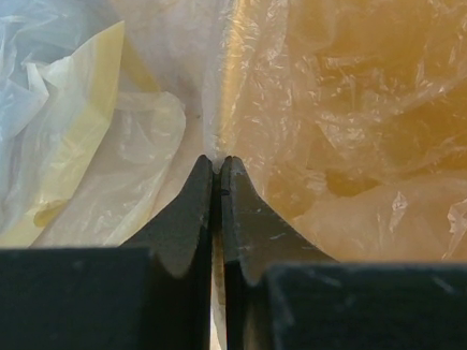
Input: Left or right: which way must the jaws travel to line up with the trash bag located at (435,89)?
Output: right
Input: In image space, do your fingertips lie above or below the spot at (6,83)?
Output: below
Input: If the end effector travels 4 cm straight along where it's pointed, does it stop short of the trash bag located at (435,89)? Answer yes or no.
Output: yes
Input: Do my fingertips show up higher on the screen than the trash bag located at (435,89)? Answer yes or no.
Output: no
